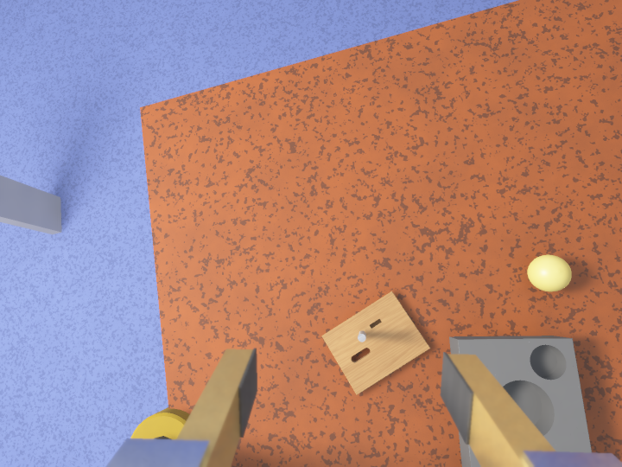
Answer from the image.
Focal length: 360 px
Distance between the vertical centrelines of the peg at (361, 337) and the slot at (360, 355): 0.023 m
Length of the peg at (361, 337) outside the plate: 0.056 m
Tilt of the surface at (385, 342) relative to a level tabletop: 0 degrees
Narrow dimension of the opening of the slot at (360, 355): 0.008 m
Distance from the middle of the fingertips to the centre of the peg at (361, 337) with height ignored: 0.005 m
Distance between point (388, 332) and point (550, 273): 0.179 m
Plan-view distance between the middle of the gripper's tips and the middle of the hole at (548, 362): 0.186 m
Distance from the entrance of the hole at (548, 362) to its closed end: 0.017 m
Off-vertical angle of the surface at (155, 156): 90 degrees
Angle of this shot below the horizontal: 75 degrees
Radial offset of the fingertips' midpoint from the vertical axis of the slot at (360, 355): 0.028 m
